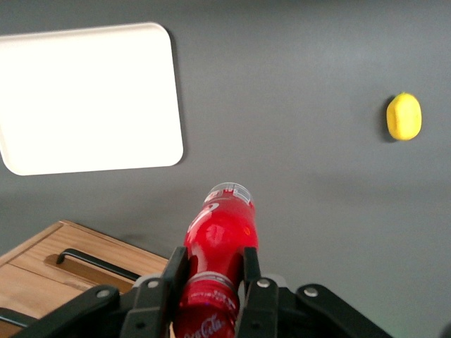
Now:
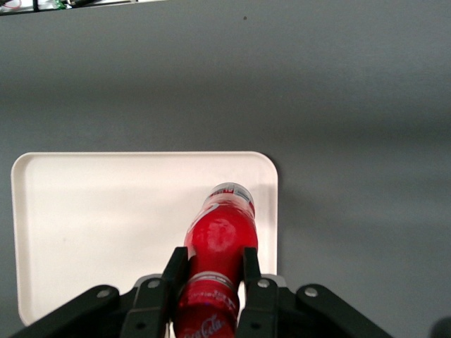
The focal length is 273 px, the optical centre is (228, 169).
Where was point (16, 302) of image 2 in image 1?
out of view
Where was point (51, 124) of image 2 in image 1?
out of view
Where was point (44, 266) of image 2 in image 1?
[12, 129]
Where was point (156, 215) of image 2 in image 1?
[88, 82]
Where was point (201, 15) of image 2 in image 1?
out of view
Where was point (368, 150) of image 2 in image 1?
[229, 19]
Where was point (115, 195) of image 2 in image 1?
[55, 69]
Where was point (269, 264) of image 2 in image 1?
[172, 109]
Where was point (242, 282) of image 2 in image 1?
moved
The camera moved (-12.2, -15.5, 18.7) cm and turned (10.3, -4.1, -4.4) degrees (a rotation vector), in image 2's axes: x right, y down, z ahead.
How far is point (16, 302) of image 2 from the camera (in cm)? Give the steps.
In image 1: out of view, so can't triangulate
Depth: about 40.6 cm
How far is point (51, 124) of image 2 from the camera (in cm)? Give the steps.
In image 1: out of view, so can't triangulate
Depth: about 38.1 cm
